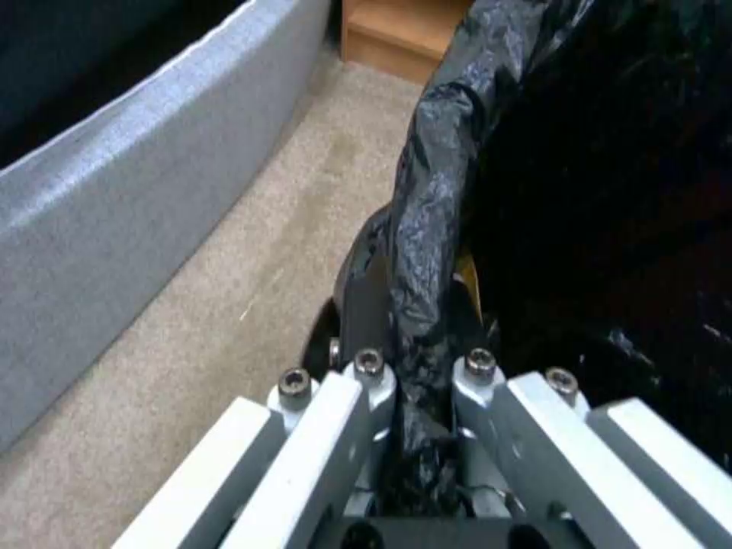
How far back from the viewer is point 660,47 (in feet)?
0.506

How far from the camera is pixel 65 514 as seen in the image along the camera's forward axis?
354 millimetres

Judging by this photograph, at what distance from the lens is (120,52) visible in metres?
0.358

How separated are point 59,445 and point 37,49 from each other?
288mm

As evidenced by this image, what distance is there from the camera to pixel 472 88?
128 millimetres

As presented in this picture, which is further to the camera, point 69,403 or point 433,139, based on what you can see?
point 69,403

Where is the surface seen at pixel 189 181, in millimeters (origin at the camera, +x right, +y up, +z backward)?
(-213, 84, -449)

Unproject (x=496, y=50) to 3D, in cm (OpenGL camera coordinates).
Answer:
(4.7, 6.0, -13.3)

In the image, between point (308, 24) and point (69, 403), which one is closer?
point (69, 403)

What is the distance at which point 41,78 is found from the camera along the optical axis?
1.006ft

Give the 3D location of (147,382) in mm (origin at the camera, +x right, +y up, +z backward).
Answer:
(-250, -93, -423)

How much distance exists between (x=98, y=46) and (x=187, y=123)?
9.2cm

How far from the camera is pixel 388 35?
0.744 metres

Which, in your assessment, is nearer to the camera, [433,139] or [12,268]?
[433,139]

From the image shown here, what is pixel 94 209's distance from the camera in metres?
0.350

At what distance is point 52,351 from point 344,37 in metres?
0.648

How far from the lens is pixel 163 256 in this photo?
458 mm

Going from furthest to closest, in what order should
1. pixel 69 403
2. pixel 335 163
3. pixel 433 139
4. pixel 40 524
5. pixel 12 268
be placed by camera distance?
pixel 335 163 > pixel 69 403 > pixel 40 524 > pixel 12 268 > pixel 433 139

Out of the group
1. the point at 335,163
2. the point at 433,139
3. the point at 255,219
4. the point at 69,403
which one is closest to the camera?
the point at 433,139

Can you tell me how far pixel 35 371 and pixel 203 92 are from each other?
273 millimetres

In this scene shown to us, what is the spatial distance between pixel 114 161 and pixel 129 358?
0.181 meters

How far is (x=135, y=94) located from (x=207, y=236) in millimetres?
181

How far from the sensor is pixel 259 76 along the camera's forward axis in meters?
0.505
